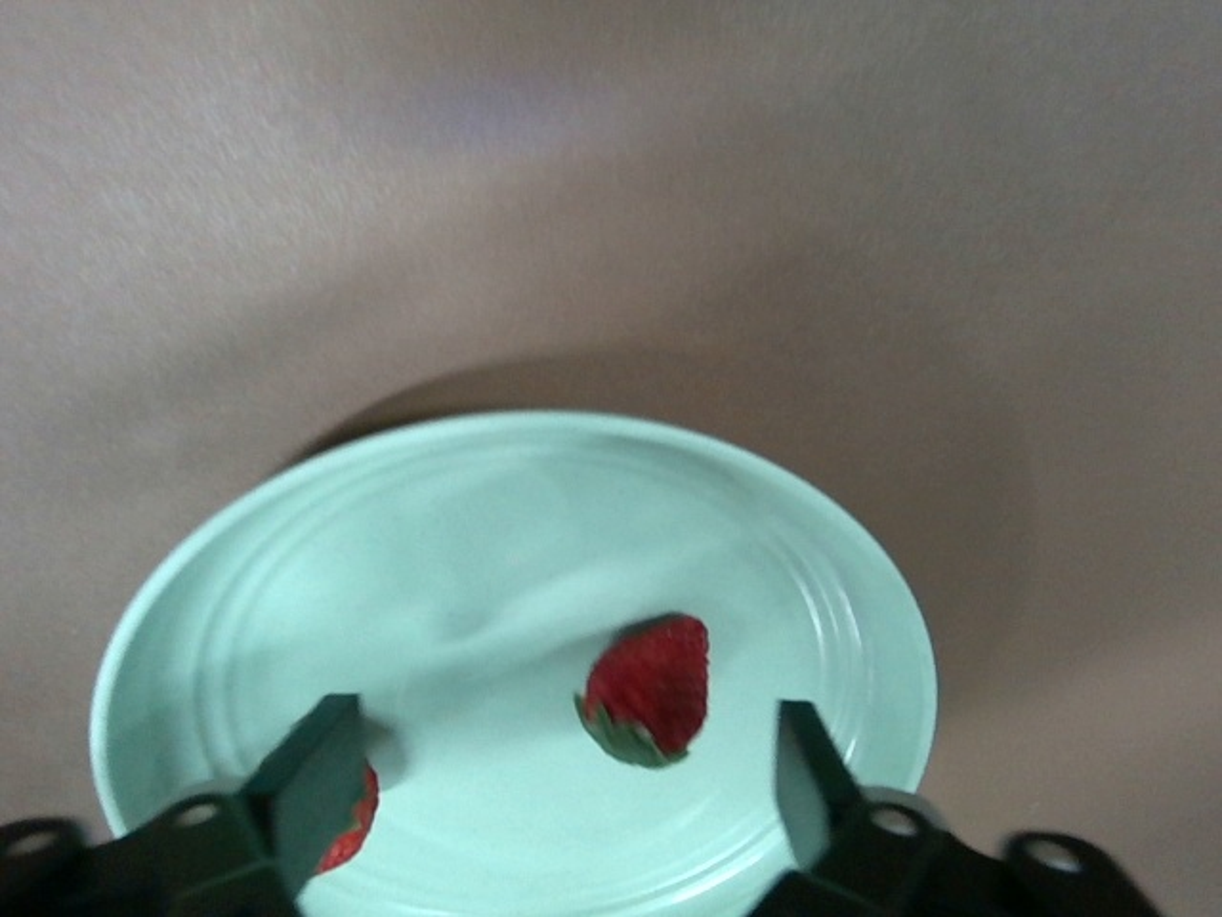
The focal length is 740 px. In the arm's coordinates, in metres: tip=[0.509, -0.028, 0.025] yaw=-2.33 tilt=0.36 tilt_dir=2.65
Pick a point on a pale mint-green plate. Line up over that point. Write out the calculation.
Pale mint-green plate: pixel (443, 568)
Going straight down, the gripper lands at: (565, 666)
Offset right in the image ≈ -0.027 m
Offset up in the image ≈ 0.032 m
Image right, in the arm's axes = (cos(yaw), sin(yaw)) = (cos(-2.33), sin(-2.33)) = (-0.688, -0.725)
Image up, in the arm's axes = (-sin(yaw), cos(yaw)) = (0.725, -0.688)
Move = offset right × image right + offset up × image up = -0.027 × (-0.688, -0.725) + 0.032 × (0.725, -0.688) = (0.042, -0.002) m
Goal = tip + move = (0.509, -0.028) + (0.042, -0.002) = (0.551, -0.030) m
Distance to move = √(0.042² + (-0.002)²) = 0.042 m
Already lined up (within 0.02 m)? 0.042 ≥ 0.02, so no
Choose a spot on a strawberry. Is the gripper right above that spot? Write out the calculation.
Strawberry: pixel (642, 707)
Going straight down, the gripper lands at: (565, 666)
Offset right in the image ≈ 0.018 m
Offset up in the image ≈ -0.005 m
Image right, in the arm's axes = (cos(yaw), sin(yaw)) = (cos(-2.33), sin(-2.33)) = (-0.688, -0.725)
Image up, in the arm's axes = (-sin(yaw), cos(yaw)) = (0.725, -0.688)
Move = offset right × image right + offset up × image up = 0.018 × (-0.688, -0.725) + (-0.005) × (0.725, -0.688) = (-0.016, -0.010) m
Goal = tip + move = (0.509, -0.028) + (-0.016, -0.010) = (0.493, -0.038) m
Distance to move = √((-0.016)² + (-0.010)²) = 0.019 m
Lined up (within 0.02 m)? 0.019 < 0.02, so yes
